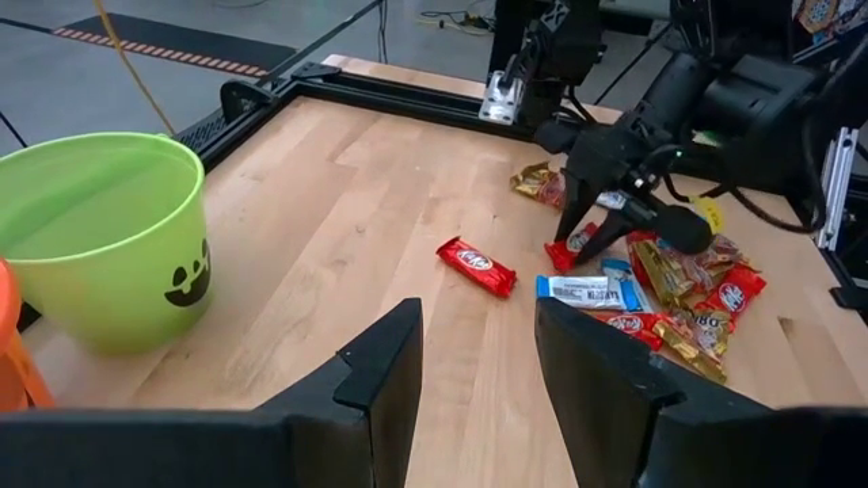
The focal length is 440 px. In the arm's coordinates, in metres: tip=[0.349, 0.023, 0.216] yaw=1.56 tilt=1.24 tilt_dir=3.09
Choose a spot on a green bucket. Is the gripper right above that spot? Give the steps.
Green bucket: pixel (106, 302)
Going straight down, the gripper lands: below the image
Offset right in the image ≈ -0.213 m
Offset up in the image ≈ 0.127 m
Image right, in the arm's axes = (cos(yaw), sin(yaw)) = (cos(1.56), sin(1.56)) = (0.011, 1.000)
Image up, in the arm's axes = (-sin(yaw), cos(yaw)) = (-1.000, 0.011)
Move = offset right * image right + offset up * image up = -0.213 * (0.011, 1.000) + 0.127 * (-1.000, 0.011) = (-0.129, -0.212) m
Goal = tip + move = (0.349, 0.023) + (-0.129, -0.212) = (0.220, -0.189) m
Distance to move = sqrt((-0.129)^2 + (-0.212)^2) = 0.248 m
Lined up (within 0.02 m)? 0.248 >= 0.02, so no
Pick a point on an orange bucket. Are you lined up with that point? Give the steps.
Orange bucket: pixel (25, 393)
Going straight down, the gripper lands: below the image
Offset right in the image ≈ -0.209 m
Offset up in the image ≈ 0.053 m
Image right, in the arm's axes = (cos(yaw), sin(yaw)) = (cos(1.56), sin(1.56)) = (0.011, 1.000)
Image up, in the arm's axes = (-sin(yaw), cos(yaw)) = (-1.000, 0.011)
Move = offset right * image right + offset up * image up = -0.209 * (0.011, 1.000) + 0.053 * (-1.000, 0.011) = (-0.055, -0.208) m
Goal = tip + move = (0.349, 0.023) + (-0.055, -0.208) = (0.294, -0.185) m
Distance to move = sqrt((-0.055)^2 + (-0.208)^2) = 0.215 m
Lined up (within 0.02 m)? 0.215 >= 0.02, so no
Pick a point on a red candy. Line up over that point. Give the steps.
Red candy: pixel (475, 265)
Going straight down, the gripper lands: below the image
Offset right in the image ≈ 0.048 m
Offset up in the image ≈ 0.248 m
Image right, in the arm's axes = (cos(yaw), sin(yaw)) = (cos(1.56), sin(1.56)) = (0.011, 1.000)
Image up, in the arm's axes = (-sin(yaw), cos(yaw)) = (-1.000, 0.011)
Move = offset right * image right + offset up * image up = 0.048 * (0.011, 1.000) + 0.248 * (-1.000, 0.011) = (-0.247, 0.051) m
Goal = tip + move = (0.349, 0.023) + (-0.247, 0.051) = (0.102, 0.074) m
Distance to move = sqrt((-0.247)^2 + 0.051^2) = 0.252 m
Lined up to begin with (within 0.02 m)? 0.252 >= 0.02, so no
